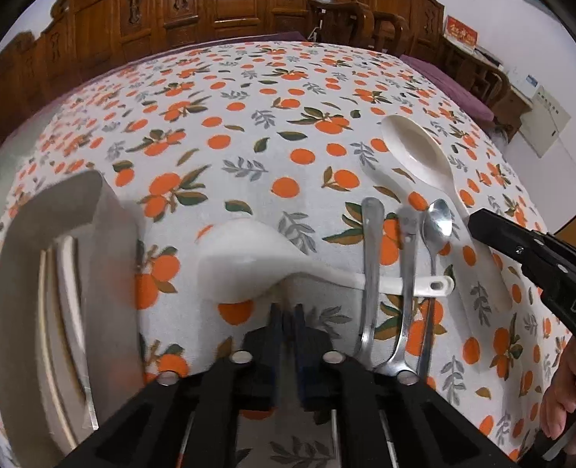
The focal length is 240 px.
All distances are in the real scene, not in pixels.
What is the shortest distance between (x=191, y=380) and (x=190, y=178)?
154mm

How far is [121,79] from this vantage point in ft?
1.05

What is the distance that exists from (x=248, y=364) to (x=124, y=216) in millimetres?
122

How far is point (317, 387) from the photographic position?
65mm

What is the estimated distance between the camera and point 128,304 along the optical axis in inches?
4.46

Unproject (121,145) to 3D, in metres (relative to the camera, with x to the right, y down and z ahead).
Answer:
(-0.182, -0.101, 0.201)

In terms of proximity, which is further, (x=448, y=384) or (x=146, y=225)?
(x=146, y=225)

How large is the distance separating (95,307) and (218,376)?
70 mm

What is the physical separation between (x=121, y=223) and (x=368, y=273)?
161 millimetres

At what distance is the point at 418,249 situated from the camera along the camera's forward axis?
0.528 ft

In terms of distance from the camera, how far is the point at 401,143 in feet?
0.46

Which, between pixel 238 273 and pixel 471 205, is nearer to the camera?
pixel 238 273

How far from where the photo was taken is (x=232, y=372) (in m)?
0.07

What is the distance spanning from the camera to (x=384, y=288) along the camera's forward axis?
14.2 cm

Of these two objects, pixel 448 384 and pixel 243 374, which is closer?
pixel 243 374

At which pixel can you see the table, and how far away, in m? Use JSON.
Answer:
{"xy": [248, 104], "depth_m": 0.240}

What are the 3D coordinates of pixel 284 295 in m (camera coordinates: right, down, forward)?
(-0.002, 0.036, 0.137)

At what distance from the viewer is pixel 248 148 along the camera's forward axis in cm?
20.0
